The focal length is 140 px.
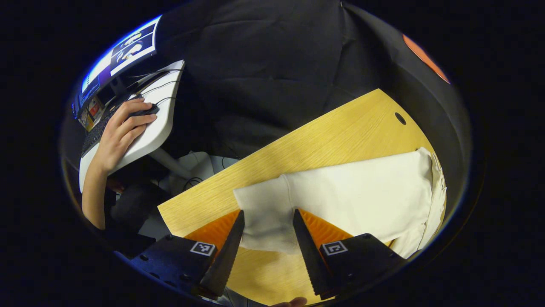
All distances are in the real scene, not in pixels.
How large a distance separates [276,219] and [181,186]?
908mm

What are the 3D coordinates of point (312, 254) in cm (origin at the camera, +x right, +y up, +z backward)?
(2.7, -7.2, -6.4)

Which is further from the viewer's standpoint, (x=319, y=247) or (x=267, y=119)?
(x=267, y=119)

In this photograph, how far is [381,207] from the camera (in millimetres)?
145

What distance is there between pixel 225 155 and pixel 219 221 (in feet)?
3.053

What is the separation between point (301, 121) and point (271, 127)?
0.195 metres

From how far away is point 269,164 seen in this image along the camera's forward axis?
16.6 centimetres

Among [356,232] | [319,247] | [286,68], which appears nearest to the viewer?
[319,247]

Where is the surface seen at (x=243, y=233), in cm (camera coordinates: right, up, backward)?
(-3.3, -9.8, -13.2)

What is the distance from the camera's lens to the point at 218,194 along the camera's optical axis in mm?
145

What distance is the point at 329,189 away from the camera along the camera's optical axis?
0.510 feet

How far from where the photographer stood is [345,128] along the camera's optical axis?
0.208 meters

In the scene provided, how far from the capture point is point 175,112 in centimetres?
57.8

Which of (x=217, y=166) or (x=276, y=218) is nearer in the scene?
(x=276, y=218)

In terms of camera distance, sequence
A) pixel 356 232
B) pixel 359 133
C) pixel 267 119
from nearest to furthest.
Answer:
1. pixel 356 232
2. pixel 359 133
3. pixel 267 119

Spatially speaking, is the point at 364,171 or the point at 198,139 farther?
the point at 198,139

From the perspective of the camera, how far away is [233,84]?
540 millimetres

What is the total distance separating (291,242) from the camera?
12.9cm

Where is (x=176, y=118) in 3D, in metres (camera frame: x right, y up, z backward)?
(-0.547, 0.251, -0.613)

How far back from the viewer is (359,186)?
0.520ft

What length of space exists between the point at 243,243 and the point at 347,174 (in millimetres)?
166

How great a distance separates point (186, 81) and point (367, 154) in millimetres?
769

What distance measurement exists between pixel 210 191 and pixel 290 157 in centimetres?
11.0
